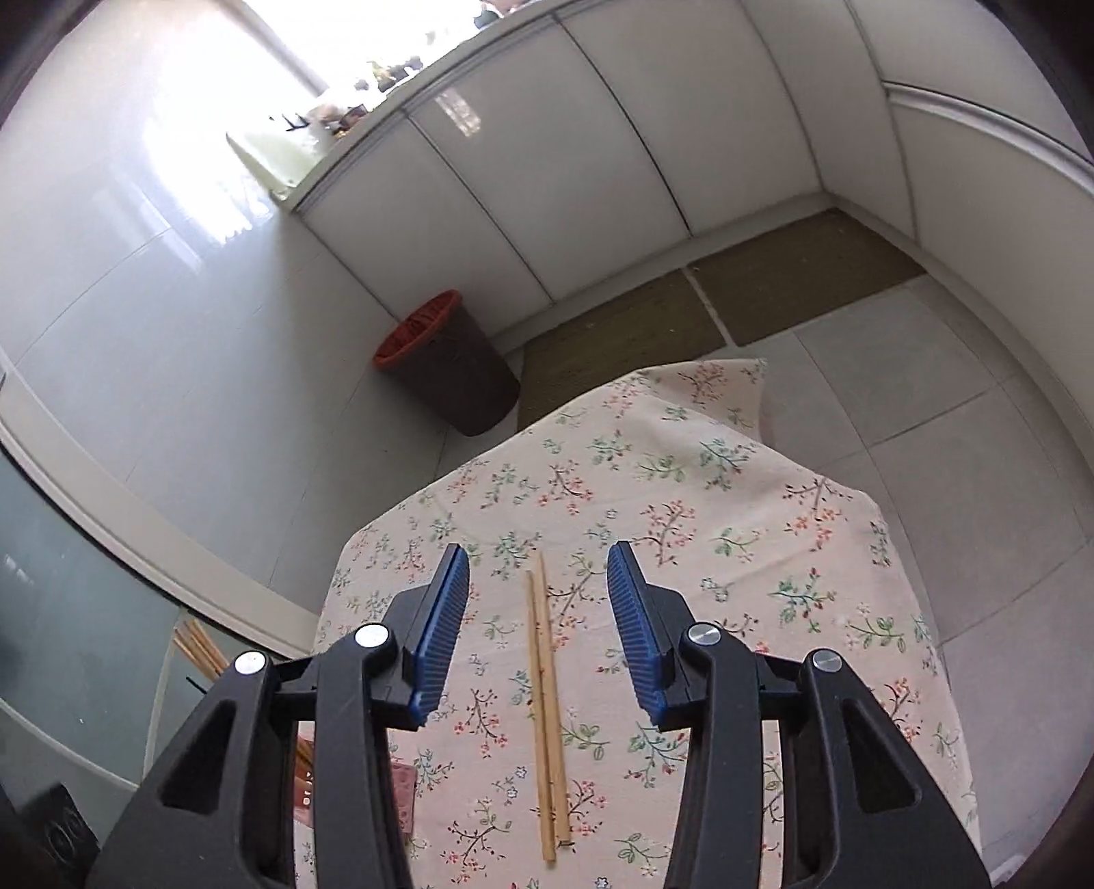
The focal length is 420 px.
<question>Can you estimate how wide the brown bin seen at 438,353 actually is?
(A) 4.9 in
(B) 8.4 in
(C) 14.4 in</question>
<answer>B</answer>
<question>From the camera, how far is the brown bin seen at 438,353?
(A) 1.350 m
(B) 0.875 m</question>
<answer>B</answer>
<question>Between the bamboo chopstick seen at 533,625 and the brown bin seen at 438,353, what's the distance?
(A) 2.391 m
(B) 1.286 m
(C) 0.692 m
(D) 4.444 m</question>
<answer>C</answer>
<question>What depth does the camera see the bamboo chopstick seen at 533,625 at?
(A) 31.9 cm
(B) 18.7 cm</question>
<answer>A</answer>
